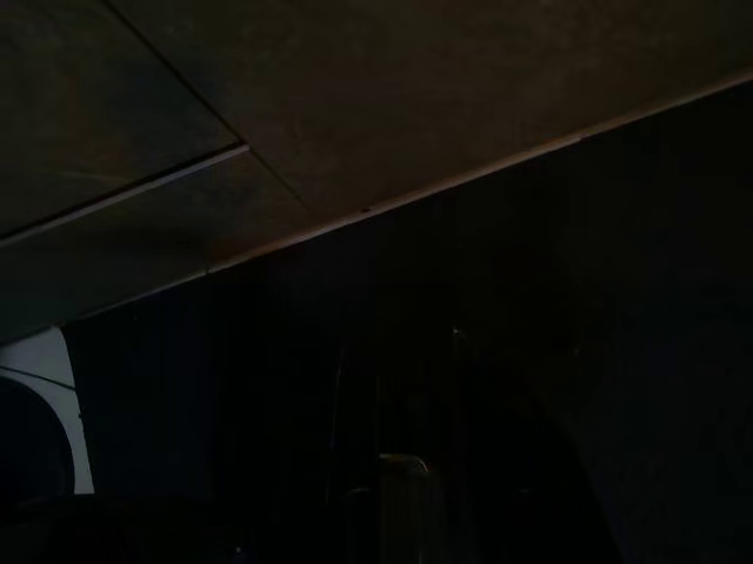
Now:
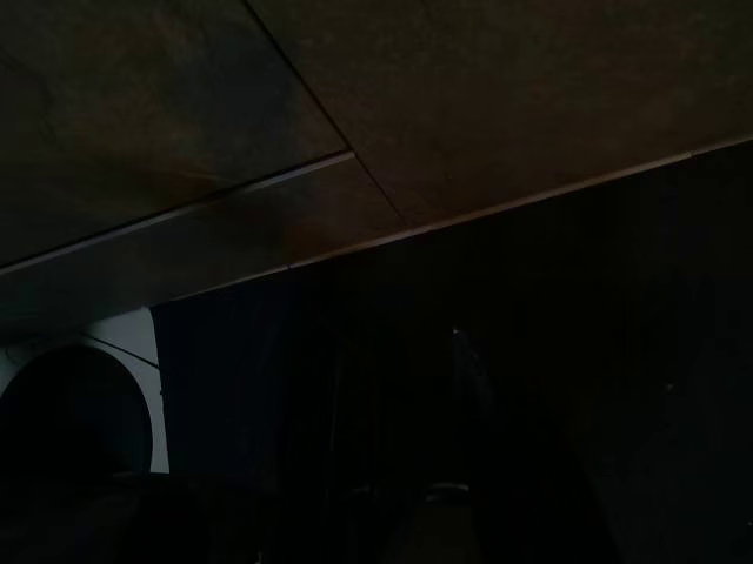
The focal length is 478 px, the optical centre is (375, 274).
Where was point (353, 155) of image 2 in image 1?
[247, 149]
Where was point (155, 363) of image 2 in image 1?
[71, 385]
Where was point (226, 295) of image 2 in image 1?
[143, 306]
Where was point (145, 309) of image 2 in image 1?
[55, 329]
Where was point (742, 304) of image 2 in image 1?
[633, 272]
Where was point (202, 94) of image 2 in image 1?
[67, 86]
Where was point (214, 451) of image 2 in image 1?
[143, 470]
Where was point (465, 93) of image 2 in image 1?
[346, 80]
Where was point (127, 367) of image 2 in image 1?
[39, 392]
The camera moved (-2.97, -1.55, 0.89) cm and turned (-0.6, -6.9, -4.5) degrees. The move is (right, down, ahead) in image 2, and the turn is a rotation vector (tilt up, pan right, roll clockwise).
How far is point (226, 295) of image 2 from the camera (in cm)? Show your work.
In image 1: (143, 306)
Lens distortion: small
With the camera's turn undone = (143, 306) rotated by (0.6, 6.9, 4.5) degrees = (209, 284)
Parallax in x = 209 - 226 = -17 px
Pixels from centre = 209 - 375 = -166 px
Depth = (focal length * move right - pixels from centre * move ahead) / parallax = (478 * (-2.97) - (-166) * 0.89) / (-17) = (-1419.66 - (-147.74)) / (-17) = -1271.92 / (-17) = 74.8 cm
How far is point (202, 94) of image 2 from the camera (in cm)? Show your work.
In image 1: (67, 86)
Lens distortion: small
With the camera's turn undone = (67, 86) rotated by (0.6, 6.9, 4.5) degrees = (156, 72)
Parallax in x = 156 - 202 = -46 px
Pixels from centre = 156 - 375 = -219 px
Depth = (focal length * move right - pixels from centre * move ahead) / parallax = (478 * (-2.97) - (-219) * 0.89) / (-46) = (-1419.66 - (-194.91)) / (-46) = -1224.75 / (-46) = 26.6 cm
